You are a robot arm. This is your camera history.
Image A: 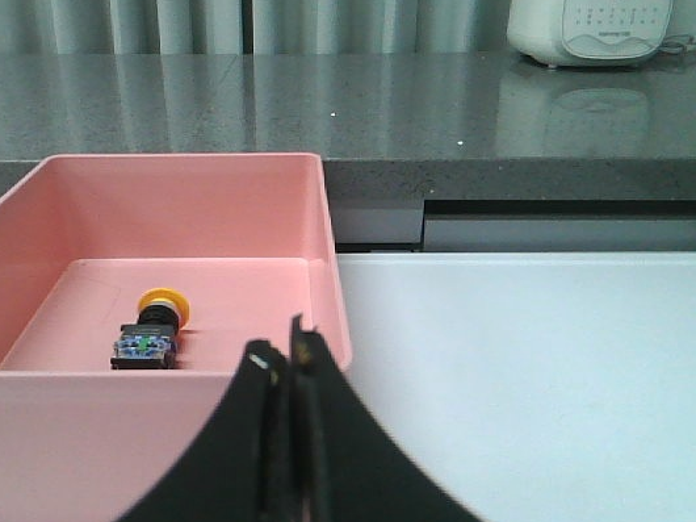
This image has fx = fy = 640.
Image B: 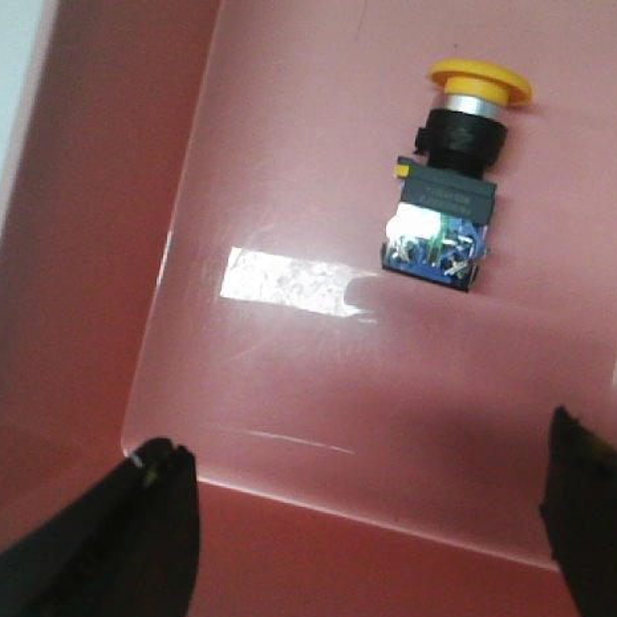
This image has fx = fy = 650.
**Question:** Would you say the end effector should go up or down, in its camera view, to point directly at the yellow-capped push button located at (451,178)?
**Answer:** Up

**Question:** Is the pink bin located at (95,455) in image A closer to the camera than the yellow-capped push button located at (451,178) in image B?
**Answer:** No

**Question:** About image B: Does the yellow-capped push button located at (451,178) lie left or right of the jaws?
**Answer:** Right

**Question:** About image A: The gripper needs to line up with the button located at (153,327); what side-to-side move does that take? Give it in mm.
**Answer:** 87 millimeters left

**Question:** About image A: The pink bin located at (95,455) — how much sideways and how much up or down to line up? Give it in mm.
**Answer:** 87 millimeters left, then 141 millimeters down

